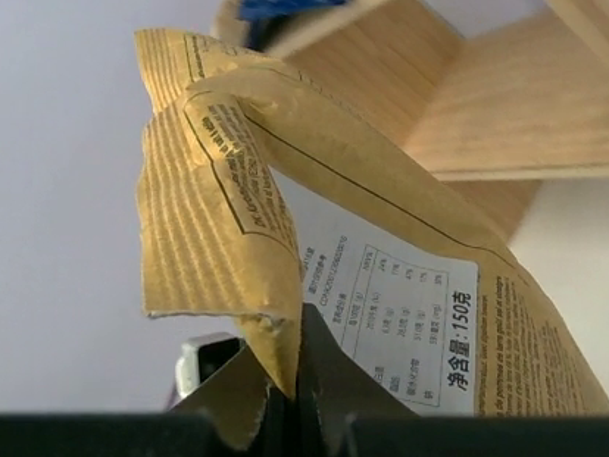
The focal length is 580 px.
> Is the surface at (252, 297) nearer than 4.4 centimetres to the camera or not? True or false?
False.
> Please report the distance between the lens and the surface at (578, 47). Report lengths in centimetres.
Approximately 52.4 centimetres.
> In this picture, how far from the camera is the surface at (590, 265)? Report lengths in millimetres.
Somewhere near 657 millimetres.
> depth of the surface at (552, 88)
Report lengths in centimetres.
About 52.5 centimetres.
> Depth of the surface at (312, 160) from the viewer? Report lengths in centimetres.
I'd say 16.8 centimetres.
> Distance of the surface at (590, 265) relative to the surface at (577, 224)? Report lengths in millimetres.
Looks like 69 millimetres.
